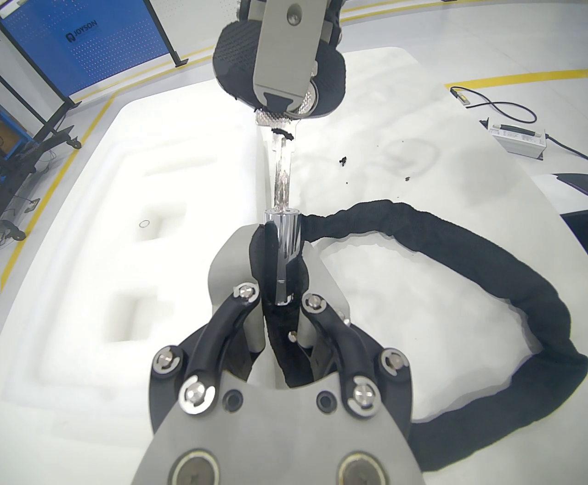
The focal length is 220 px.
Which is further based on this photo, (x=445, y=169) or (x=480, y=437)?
(x=445, y=169)

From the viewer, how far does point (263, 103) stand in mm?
87

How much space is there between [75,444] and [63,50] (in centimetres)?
370.7

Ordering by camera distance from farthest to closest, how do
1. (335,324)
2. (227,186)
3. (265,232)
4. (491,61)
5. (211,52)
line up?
(211,52) → (491,61) → (227,186) → (265,232) → (335,324)

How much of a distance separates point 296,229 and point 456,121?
309 millimetres

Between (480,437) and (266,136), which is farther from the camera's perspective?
(266,136)

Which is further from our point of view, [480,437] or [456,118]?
[456,118]

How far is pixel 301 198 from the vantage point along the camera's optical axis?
24.4 cm

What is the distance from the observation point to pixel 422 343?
0.153m

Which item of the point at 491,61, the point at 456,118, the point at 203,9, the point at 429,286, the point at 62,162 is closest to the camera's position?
the point at 429,286

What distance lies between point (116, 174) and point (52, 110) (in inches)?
142.08

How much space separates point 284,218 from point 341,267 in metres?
0.109

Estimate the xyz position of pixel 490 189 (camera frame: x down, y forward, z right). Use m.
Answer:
(-0.057, 0.208, 0.211)

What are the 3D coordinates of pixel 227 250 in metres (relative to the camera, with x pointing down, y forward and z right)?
(0.002, 0.099, -0.024)

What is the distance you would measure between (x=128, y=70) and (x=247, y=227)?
11.526ft

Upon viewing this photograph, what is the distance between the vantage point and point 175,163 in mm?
262

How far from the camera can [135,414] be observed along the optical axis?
0.124m

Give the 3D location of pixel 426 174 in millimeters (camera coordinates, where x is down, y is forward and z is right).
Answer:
(-78, 232, 158)

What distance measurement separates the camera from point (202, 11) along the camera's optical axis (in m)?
2.010

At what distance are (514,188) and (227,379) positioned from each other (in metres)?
0.304

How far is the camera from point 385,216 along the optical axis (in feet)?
0.630

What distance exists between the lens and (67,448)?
0.149m

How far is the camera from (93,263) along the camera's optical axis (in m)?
0.200
